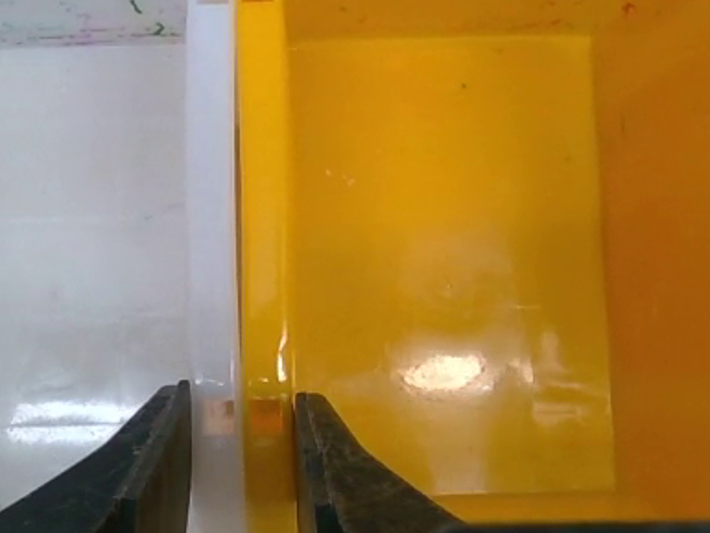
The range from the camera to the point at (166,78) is 9 inches.
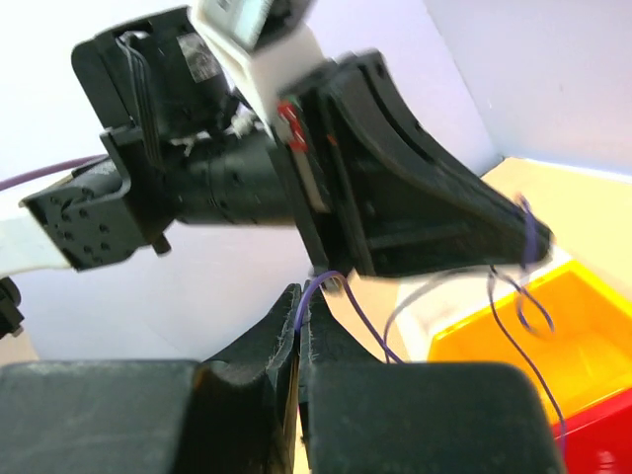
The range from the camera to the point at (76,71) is 8 inches.
